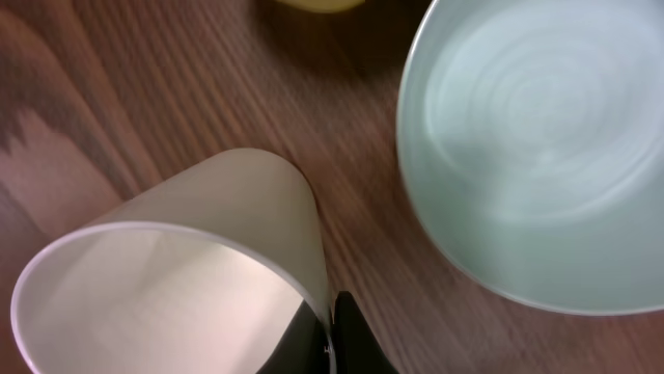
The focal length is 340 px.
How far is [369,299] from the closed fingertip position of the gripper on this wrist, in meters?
0.078

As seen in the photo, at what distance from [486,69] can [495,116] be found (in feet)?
0.063

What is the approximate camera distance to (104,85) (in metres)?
0.157

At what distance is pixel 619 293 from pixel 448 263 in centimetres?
6.3

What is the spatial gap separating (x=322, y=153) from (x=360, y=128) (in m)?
0.020

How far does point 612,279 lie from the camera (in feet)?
0.362

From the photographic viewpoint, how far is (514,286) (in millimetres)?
110

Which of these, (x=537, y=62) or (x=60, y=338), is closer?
(x=60, y=338)

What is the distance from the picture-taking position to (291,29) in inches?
5.46

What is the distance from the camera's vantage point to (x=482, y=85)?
0.134 m

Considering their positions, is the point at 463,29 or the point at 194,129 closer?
the point at 463,29

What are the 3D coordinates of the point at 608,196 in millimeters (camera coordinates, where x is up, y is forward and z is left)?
(-4, 138, -114)

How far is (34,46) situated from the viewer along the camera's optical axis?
15.6cm

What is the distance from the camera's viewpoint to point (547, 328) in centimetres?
15.9

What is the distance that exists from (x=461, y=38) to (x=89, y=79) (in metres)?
0.167

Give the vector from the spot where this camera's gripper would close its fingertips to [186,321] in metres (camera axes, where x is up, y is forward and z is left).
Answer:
(-0.016, 0.028, 0.053)

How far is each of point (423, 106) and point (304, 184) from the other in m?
0.060

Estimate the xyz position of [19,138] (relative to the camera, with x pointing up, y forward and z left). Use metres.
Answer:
(0.025, 0.171, 0.161)

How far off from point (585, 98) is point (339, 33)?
10.0cm

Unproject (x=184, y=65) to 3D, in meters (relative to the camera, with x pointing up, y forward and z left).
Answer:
(0.054, 0.149, 0.066)

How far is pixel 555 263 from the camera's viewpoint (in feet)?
0.397

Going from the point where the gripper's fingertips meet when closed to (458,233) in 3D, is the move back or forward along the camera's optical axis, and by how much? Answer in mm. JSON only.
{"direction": "forward", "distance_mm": 28}

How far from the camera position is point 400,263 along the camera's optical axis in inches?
6.31

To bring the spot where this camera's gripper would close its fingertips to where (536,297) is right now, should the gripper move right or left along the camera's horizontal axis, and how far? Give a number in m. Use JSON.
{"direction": "right", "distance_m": 0.067}
